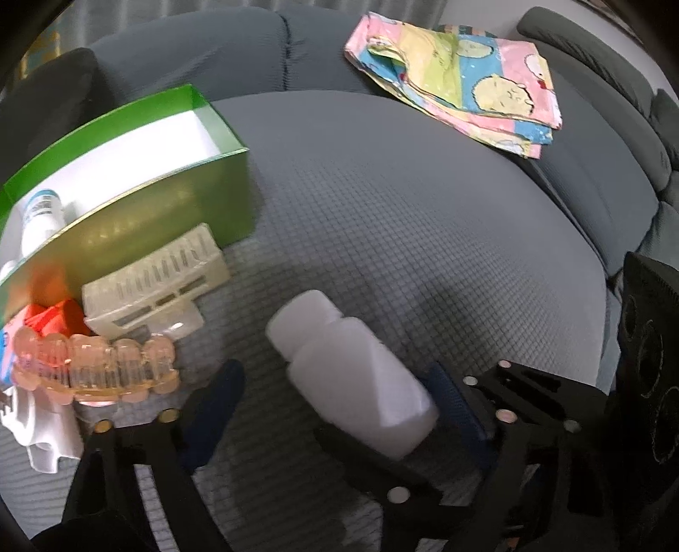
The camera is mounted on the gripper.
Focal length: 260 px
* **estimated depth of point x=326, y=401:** 10.0 cm
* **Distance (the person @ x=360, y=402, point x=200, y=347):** not visible
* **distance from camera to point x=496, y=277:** 20.7 cm
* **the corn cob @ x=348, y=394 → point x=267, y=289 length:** no corn cob visible
